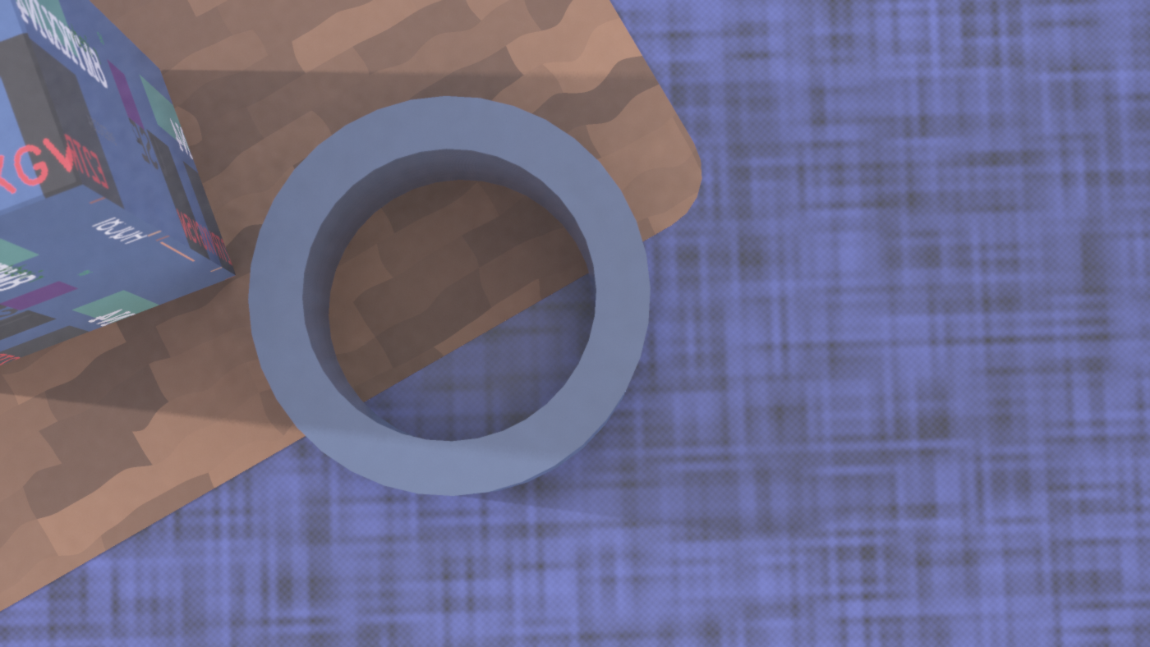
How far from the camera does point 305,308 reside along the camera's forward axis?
1.535 feet

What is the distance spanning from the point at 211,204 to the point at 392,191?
54 mm

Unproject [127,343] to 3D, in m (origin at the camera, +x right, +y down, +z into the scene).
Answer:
(-0.127, 0.006, 0.512)

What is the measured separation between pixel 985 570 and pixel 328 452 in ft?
0.616

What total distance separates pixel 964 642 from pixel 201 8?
11.14 inches

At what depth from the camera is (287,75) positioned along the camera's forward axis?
519mm

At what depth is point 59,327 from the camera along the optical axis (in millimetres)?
489

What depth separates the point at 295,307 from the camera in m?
0.464

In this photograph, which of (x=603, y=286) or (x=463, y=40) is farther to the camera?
(x=463, y=40)

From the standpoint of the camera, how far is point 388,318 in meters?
0.512

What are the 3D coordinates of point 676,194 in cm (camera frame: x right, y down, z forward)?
(2.9, -3.7, 51.5)

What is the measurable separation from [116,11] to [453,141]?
0.122 m

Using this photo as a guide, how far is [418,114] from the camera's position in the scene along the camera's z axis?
1.538ft

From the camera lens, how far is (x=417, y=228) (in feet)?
1.688

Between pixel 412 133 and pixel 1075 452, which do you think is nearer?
pixel 412 133

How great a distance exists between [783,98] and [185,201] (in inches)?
6.76

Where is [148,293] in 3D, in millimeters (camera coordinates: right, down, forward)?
(-116, -8, 490)

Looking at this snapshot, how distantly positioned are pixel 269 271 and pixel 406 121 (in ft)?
0.172

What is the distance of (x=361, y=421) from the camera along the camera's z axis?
0.462 meters

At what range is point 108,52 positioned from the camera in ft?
1.458
